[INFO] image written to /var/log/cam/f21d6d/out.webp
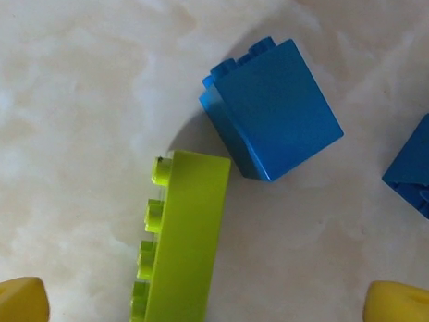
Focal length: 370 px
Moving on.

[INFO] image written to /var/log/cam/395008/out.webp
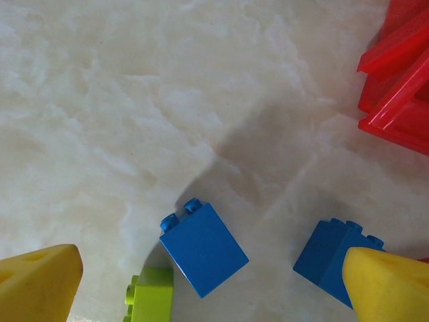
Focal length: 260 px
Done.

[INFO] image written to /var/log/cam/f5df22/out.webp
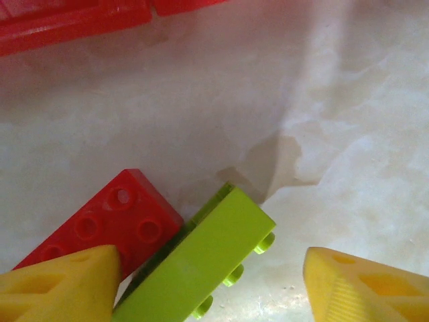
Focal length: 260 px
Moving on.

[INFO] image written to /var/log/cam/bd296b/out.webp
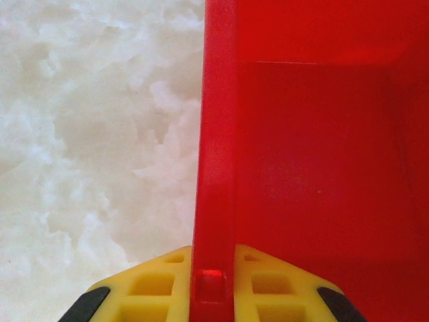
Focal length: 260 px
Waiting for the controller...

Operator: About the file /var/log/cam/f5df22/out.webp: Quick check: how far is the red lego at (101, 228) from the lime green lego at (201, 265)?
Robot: 3.9 cm
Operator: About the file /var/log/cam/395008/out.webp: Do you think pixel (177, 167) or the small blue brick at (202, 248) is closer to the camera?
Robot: The small blue brick at (202, 248)
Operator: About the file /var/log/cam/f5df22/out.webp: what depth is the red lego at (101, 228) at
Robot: 9.6 cm
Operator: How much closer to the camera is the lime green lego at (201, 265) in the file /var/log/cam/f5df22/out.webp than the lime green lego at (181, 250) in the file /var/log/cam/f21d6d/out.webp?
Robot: 2.9 cm
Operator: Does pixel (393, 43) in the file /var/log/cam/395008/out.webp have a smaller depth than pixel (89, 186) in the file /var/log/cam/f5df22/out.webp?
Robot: No
